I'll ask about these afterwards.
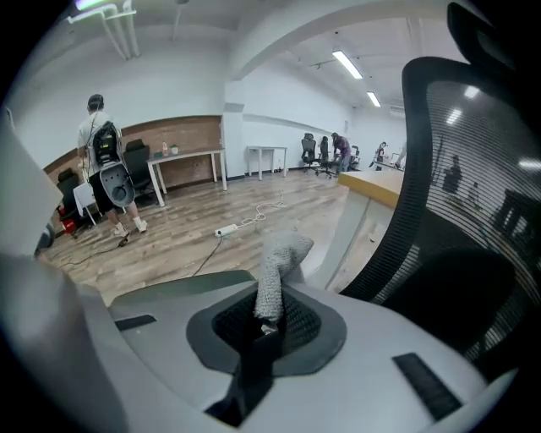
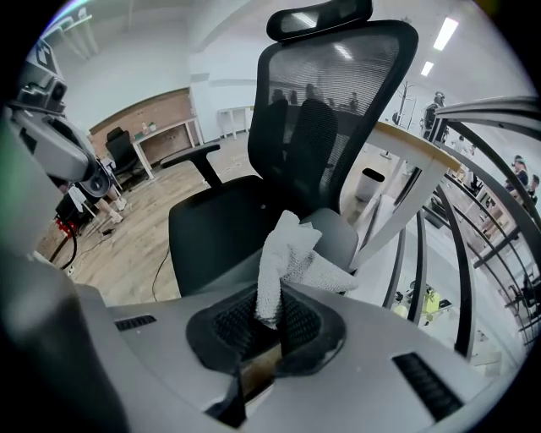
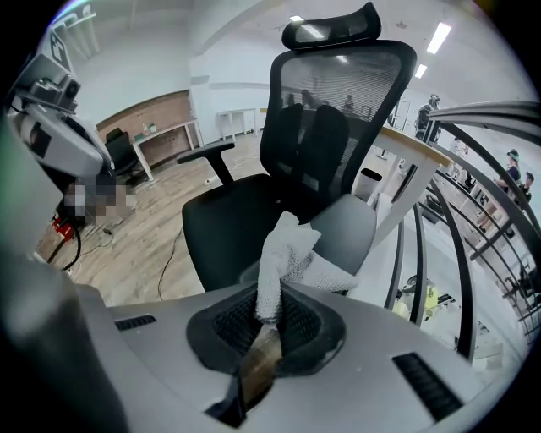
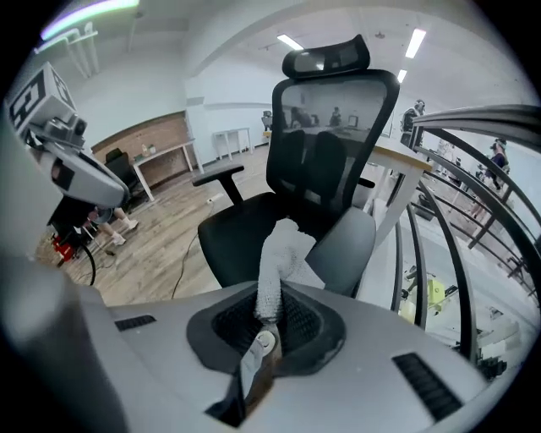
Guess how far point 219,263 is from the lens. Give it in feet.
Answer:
1.3
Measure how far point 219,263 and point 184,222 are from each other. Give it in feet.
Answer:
3.9
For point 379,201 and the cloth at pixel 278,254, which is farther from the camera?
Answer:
point 379,201
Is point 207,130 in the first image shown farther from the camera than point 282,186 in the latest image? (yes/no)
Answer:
yes
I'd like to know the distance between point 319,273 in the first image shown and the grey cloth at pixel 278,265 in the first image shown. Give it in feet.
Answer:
1.2
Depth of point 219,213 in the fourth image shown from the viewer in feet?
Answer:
1.9
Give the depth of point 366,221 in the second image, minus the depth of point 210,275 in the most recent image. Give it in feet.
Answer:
0.6
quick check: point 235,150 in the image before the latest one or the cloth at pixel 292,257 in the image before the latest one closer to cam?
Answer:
cloth at pixel 292,257 in the image before the latest one
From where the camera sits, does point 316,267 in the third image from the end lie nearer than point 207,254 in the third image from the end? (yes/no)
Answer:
yes
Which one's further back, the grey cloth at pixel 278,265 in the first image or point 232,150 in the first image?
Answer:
point 232,150 in the first image
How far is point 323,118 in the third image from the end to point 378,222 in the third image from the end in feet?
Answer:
3.2
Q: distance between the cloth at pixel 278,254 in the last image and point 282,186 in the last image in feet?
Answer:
1.8
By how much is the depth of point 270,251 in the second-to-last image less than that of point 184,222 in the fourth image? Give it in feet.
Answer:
3.7
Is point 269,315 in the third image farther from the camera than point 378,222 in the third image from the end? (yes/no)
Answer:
no
